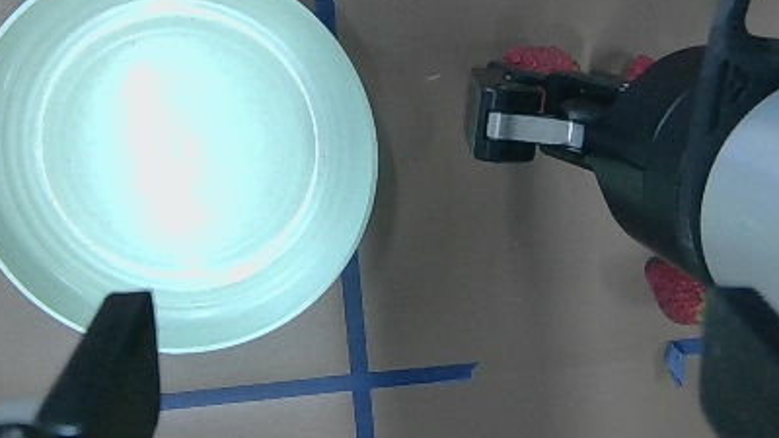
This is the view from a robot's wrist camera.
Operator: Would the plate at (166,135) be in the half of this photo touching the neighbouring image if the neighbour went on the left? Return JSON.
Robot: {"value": "yes"}
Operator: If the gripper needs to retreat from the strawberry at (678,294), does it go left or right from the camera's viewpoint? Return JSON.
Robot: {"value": "left"}
